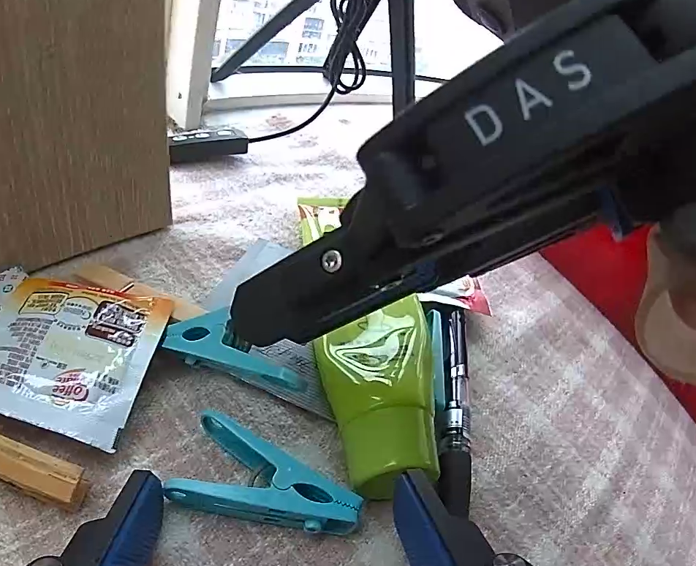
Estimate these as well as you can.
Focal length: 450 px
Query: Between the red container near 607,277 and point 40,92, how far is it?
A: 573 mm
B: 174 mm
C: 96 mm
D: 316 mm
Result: D: 316 mm
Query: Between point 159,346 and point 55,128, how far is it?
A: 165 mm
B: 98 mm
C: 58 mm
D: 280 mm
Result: B: 98 mm
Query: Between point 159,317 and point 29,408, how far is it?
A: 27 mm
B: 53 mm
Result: B: 53 mm
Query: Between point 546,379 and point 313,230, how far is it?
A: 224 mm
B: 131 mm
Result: B: 131 mm
